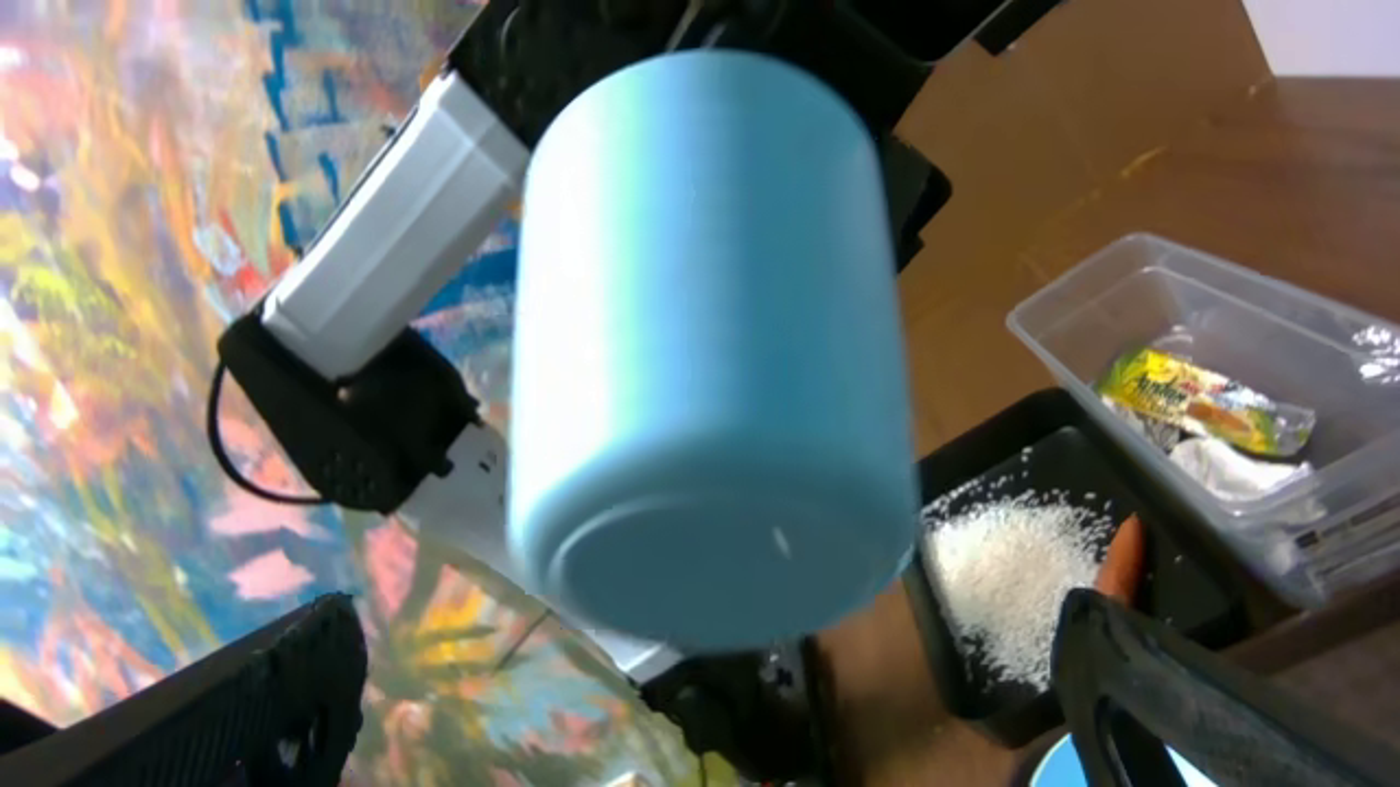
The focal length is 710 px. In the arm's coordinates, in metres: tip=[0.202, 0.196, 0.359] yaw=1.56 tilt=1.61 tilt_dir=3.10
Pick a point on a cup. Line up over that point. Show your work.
Cup: at (712, 350)
Going straight down, the gripper lands at: (692, 650)
Offset right in the image: about 0.027 m
Offset up in the image: about 0.009 m
Image right, in the arm's axes = (cos(yaw), sin(yaw)) = (cos(1.56), sin(1.56)) = (0.011, 1.000)
Image up, in the arm's axes = (-sin(yaw), cos(yaw)) = (-1.000, 0.011)
Move = offset right * image right + offset up * image up = 0.027 * (0.011, 1.000) + 0.009 * (-1.000, 0.011) = (-0.009, 0.027) m
New position = tip + move = (0.202, 0.196) + (-0.009, 0.027) = (0.193, 0.223) m
Distance to move = sqrt((-0.009)^2 + 0.027^2) = 0.028 m
Already lined up (within 0.02 m)? 0.028 >= 0.02, so no
